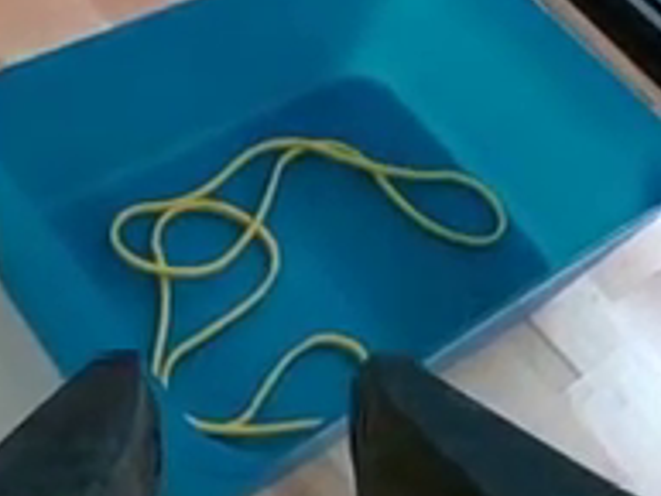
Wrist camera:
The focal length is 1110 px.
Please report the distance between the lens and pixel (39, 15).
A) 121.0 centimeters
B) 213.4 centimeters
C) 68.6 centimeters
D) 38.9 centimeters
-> D
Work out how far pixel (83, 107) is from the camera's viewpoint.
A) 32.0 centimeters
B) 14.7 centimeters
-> A
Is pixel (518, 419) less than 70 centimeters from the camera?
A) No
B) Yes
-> B
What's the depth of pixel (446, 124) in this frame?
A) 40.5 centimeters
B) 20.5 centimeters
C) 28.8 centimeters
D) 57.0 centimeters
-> A
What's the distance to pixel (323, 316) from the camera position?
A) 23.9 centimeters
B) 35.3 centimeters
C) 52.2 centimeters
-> B
